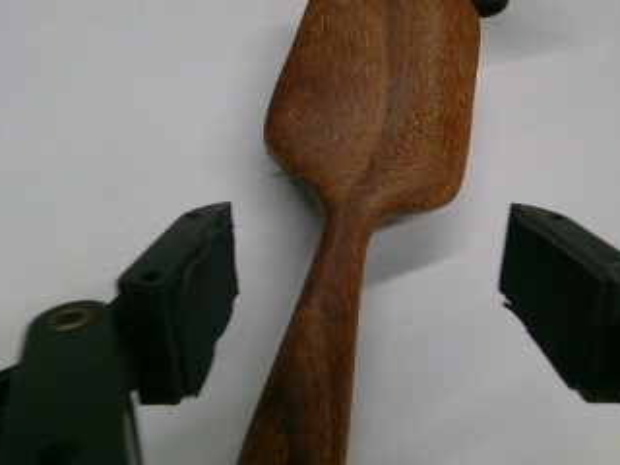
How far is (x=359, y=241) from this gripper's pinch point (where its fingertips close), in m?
0.033

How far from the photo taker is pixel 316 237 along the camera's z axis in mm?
176

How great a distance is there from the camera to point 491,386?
154mm

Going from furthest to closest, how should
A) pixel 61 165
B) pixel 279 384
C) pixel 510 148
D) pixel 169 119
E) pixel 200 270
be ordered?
pixel 510 148
pixel 169 119
pixel 61 165
pixel 279 384
pixel 200 270

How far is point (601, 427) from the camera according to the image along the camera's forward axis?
0.495 feet

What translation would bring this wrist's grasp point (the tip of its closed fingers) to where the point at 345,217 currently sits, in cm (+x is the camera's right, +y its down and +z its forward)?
(-0.6, -0.7, 3.5)

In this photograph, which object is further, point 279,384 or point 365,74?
point 365,74

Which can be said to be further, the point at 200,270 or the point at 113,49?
the point at 113,49

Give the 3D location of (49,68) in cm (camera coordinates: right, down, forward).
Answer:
(-11.9, -7.5, 20.2)

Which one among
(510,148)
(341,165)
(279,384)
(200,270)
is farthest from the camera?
(510,148)

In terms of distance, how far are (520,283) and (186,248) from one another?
0.073 metres

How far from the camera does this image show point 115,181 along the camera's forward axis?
177mm

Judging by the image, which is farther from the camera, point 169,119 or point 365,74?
point 169,119

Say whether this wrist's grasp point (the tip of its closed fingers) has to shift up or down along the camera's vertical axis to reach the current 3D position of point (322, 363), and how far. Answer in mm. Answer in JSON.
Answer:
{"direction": "down", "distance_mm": 37}

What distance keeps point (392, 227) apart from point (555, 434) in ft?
0.331

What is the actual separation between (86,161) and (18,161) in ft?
0.079

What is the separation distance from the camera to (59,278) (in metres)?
0.154

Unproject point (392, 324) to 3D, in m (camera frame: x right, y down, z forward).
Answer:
(0.032, 0.036, 0.161)

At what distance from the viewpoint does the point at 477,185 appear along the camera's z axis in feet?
0.666

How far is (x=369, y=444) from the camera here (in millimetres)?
139

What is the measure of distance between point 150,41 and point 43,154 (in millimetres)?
82

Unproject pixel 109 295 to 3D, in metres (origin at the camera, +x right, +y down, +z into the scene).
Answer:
(-0.070, 0.022, 0.153)

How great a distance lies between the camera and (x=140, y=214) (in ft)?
0.560

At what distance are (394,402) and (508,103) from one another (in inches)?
7.29

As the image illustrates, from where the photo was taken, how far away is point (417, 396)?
0.488 feet

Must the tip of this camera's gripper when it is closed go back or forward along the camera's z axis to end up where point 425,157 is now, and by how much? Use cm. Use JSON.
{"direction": "forward", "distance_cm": 4.6}

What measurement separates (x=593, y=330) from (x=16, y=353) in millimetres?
160
